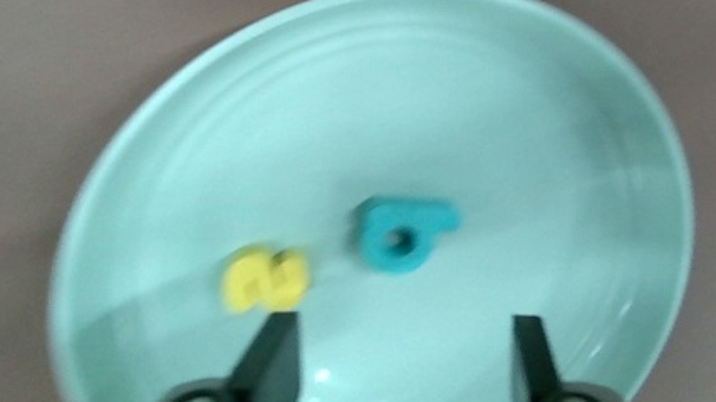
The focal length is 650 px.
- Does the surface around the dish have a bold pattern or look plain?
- The surface around the dish looks plain, with no bold pattern.
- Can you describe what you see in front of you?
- I see a pale turquoise dish on a brownish surface, holding a small yellow piece and a small blue piece shaped like characters, with the dark tips of my gripper at the bottom.
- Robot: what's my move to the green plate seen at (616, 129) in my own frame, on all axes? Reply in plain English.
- Head 67 mm right, 47 mm up and 60 mm forward.
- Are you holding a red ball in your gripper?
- No, there is no red ball in my gripper.
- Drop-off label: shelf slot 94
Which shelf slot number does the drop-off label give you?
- The drop-off label gives shelf slot 94.
